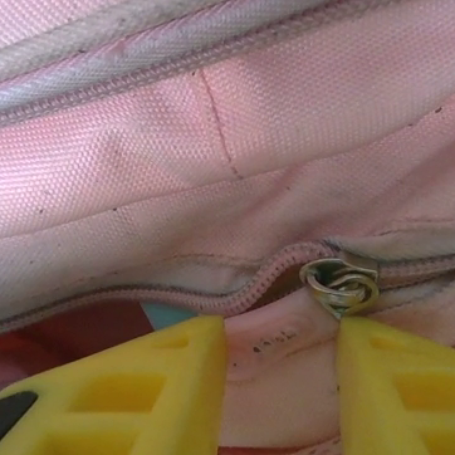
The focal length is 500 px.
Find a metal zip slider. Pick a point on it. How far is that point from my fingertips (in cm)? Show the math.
Where the fingertips would meet: at (279, 339), depth ~ 9.4 cm
Metal zip slider: at (338, 283), depth ~ 8.8 cm
Forward = object depth - fingertip depth = 8.8 - 9.4 = -0.6 cm
Right of the fingertips ~ 1.0 cm
Down from the fingertips ~ -1.2 cm
Total distance = sqrt(forward**2 + right**2 + down**2) = sqrt((-0.6)**2 + 1.0**2 + (-1.2)**2) = 1.7 cm
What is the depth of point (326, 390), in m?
0.097
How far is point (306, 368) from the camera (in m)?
0.097
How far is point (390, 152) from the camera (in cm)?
8.3
